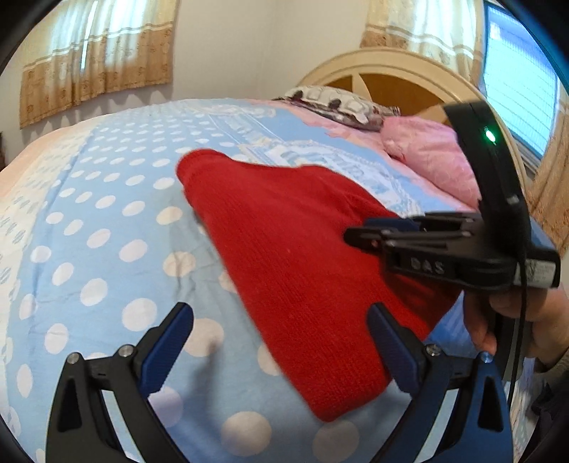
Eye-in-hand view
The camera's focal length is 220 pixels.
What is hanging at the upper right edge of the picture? A patterned curtain
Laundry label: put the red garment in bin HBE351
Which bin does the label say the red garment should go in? Bin HBE351
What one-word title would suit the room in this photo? Bedroom
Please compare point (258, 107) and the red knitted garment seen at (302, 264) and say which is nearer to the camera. the red knitted garment seen at (302, 264)
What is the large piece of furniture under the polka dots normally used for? It is normally used for sleeping or resting on.
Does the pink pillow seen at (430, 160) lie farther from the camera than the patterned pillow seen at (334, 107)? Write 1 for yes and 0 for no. 0
